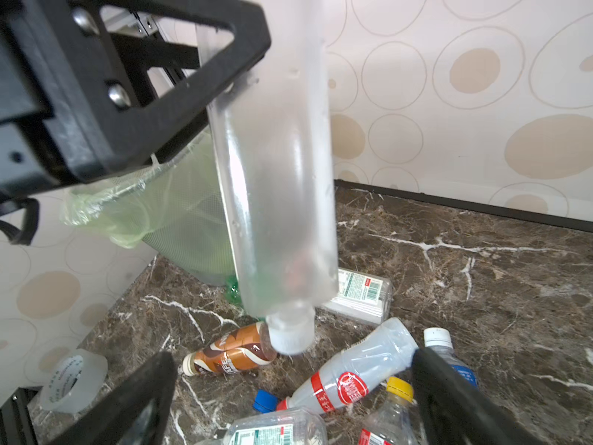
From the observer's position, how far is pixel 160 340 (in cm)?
49.9

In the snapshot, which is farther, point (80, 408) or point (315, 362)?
point (80, 408)

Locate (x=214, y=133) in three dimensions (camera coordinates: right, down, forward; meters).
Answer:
(-0.039, -0.039, 0.117)

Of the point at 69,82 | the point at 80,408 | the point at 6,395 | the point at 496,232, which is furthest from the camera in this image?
the point at 6,395

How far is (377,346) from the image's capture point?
327 mm

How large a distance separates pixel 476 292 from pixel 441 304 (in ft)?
0.166

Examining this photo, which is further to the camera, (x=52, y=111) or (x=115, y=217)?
(x=115, y=217)

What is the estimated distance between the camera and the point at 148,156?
8.5cm

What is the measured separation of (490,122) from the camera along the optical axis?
38.5 centimetres

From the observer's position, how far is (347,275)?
1.280 feet

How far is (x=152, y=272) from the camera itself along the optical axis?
63.2 cm

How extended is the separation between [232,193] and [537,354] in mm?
414

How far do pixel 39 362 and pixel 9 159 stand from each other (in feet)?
2.535

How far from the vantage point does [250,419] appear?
10.67 inches

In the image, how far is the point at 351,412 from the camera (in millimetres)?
336

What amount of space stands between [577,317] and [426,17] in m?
0.409

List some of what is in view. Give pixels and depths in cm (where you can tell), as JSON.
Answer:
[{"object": "bin", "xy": [176, 216], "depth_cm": 36.2}, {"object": "tape roll", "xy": [72, 380]}]

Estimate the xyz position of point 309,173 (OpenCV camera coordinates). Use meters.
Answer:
(0.006, -0.022, 0.120)
